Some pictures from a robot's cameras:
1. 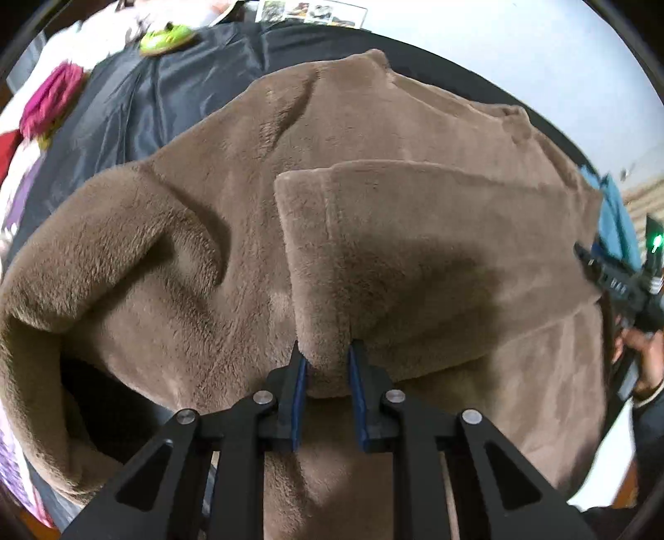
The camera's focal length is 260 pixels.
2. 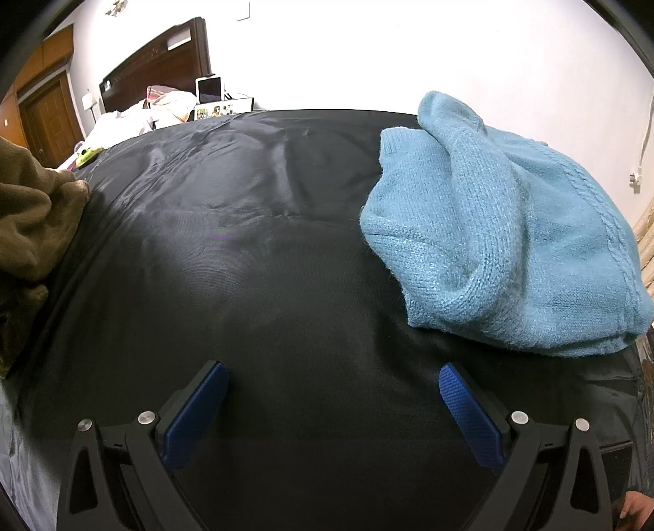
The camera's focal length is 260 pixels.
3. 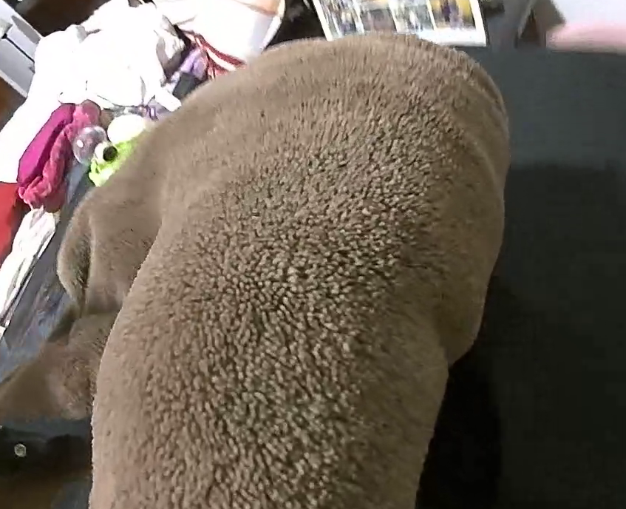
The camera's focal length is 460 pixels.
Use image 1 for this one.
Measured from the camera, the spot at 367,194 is 0.129 metres away.
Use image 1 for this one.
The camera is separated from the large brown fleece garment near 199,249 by 0.104 metres.
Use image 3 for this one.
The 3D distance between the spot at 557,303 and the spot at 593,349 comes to 0.028 metres.
